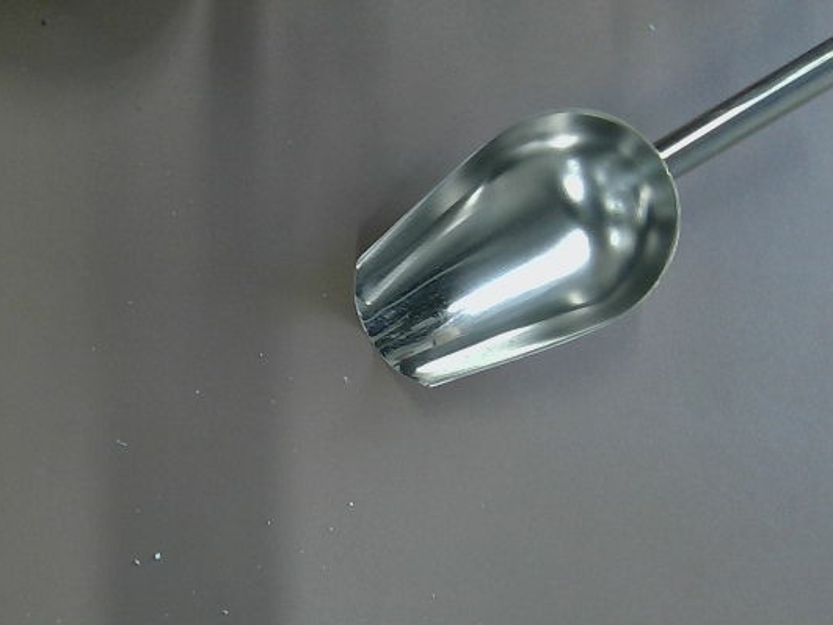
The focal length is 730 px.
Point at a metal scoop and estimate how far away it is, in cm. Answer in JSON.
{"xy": [548, 234], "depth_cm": 33.2}
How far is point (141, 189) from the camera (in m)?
0.365
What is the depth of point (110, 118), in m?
0.364
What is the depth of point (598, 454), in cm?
35.7
